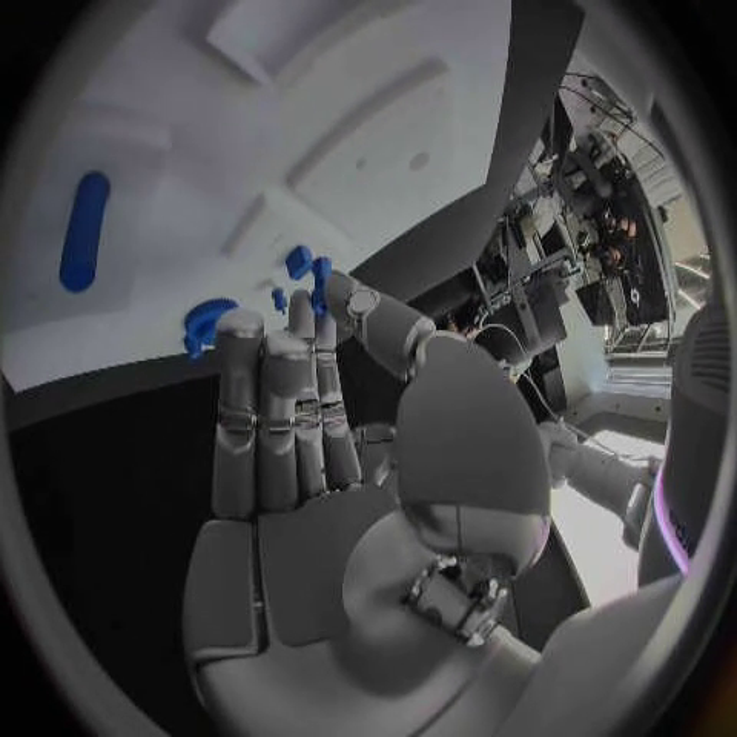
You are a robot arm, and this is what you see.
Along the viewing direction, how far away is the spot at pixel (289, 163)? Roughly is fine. roughly 9cm
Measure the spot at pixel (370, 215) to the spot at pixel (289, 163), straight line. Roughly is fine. roughly 10cm
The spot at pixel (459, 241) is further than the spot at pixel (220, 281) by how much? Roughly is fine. roughly 19cm
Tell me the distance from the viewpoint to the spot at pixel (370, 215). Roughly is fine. roughly 18cm
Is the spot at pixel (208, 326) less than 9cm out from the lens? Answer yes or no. no
